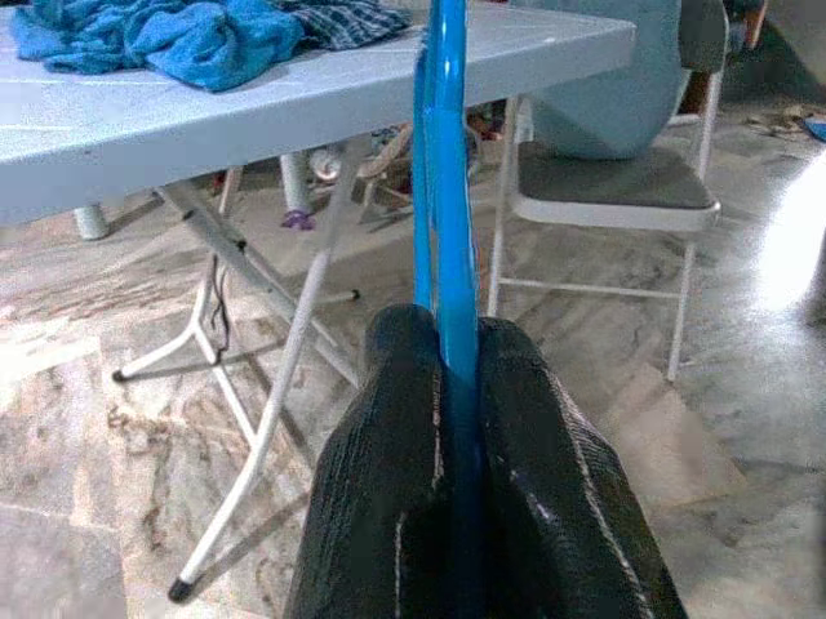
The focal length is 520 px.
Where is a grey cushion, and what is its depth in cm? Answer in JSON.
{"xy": [654, 179], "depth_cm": 102.1}
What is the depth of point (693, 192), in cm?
97.3
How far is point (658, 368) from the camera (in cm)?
117.2
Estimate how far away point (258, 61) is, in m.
0.432
